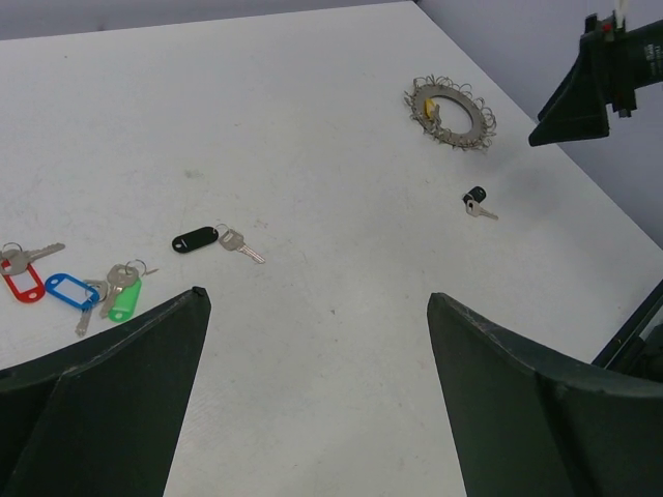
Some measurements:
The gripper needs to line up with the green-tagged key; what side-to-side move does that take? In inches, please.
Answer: left by 7.2 inches
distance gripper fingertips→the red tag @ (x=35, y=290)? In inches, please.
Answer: approximately 12.7 inches
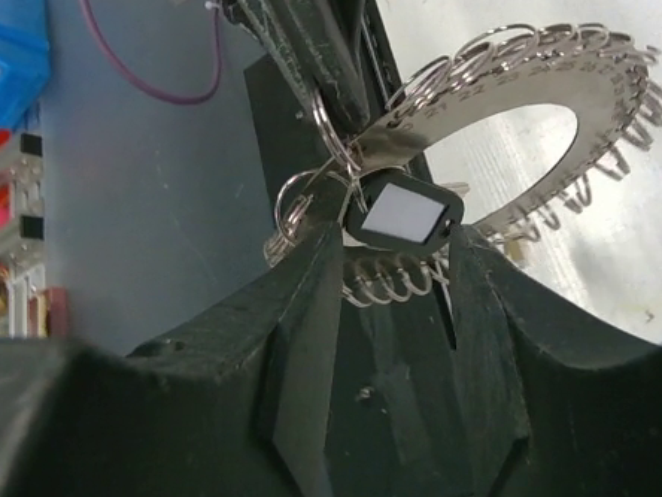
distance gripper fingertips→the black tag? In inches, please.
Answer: approximately 0.4 inches
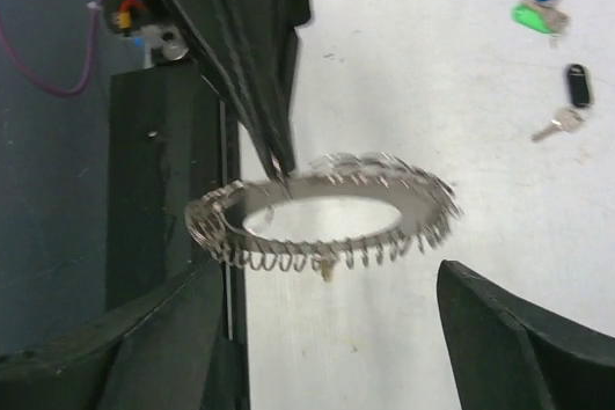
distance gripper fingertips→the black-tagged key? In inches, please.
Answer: approximately 16.8 inches
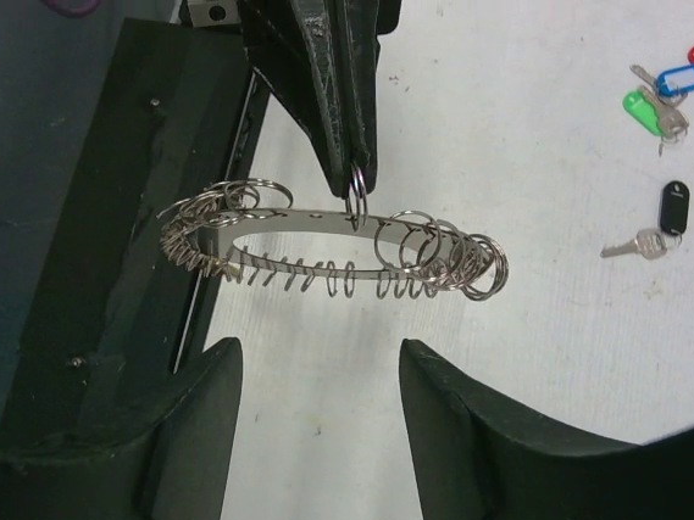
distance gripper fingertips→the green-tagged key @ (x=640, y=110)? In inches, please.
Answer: approximately 16.6 inches
